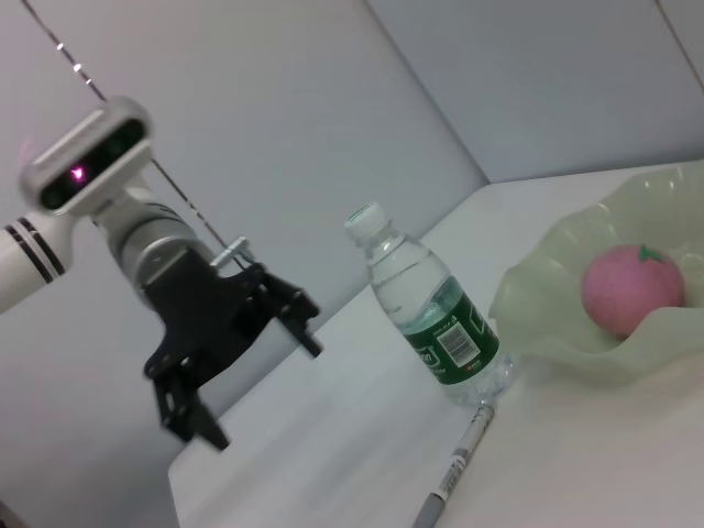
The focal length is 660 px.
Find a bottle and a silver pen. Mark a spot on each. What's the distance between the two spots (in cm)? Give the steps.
Bottle: pixel (419, 294), depth: about 49.0 cm
Silver pen: pixel (433, 506), depth: about 44.5 cm
Difference in the image plane: about 13.9 cm
Depth difference = 49.0 - 44.5 = 4.5 cm
Distance = sqrt(difference in the image plane^2 + depth difference^2) = sqrt(13.9^2 + 4.5^2) = 14.6 cm
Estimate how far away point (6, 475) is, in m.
0.792
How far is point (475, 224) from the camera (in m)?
0.876
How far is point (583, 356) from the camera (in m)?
0.406
